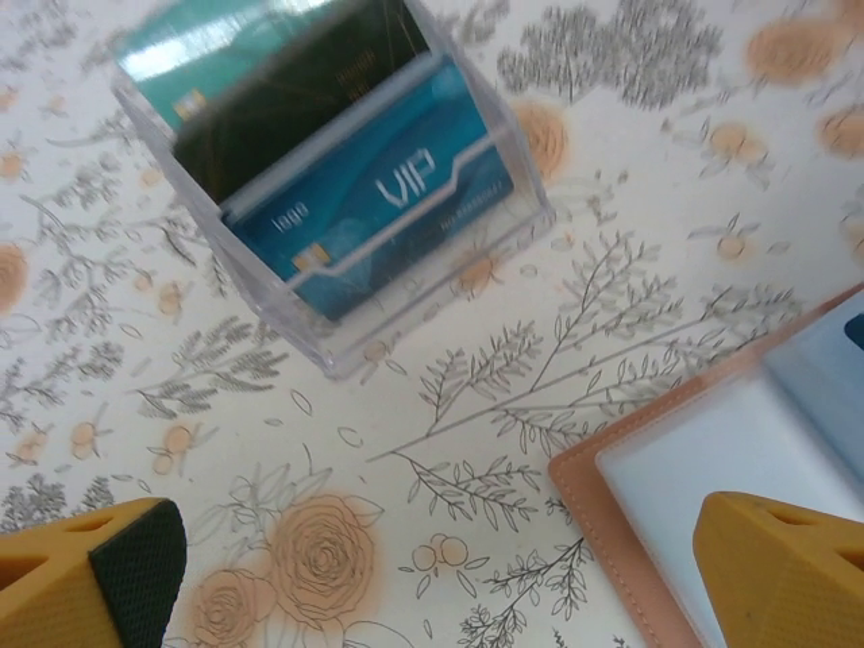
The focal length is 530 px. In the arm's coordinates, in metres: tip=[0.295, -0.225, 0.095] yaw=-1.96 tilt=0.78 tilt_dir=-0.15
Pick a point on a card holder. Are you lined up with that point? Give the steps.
Card holder: at (604, 489)
Where the gripper would land if lowered vertically: (500, 507)
Error right in the image ≈ 0.034 m
Error up in the image ≈ 0.005 m
Image right, in the arm's axes = (cos(yaw), sin(yaw)) = (cos(-1.96), sin(-1.96)) = (-0.379, -0.925)
Image up, in the arm's axes = (-sin(yaw), cos(yaw)) = (0.925, -0.379)
Move = error right × image right + error up × image up = 0.034 × (-0.379, -0.925) + 0.005 × (0.925, -0.379) = (-0.008, -0.033) m
New position = tip + move = (0.295, -0.225) + (-0.008, -0.033) = (0.287, -0.258) m
Distance to move = √((-0.008)² + (-0.033)²) = 0.034 m
Lined up (within 0.02 m)? 0.034 ≥ 0.02, so no
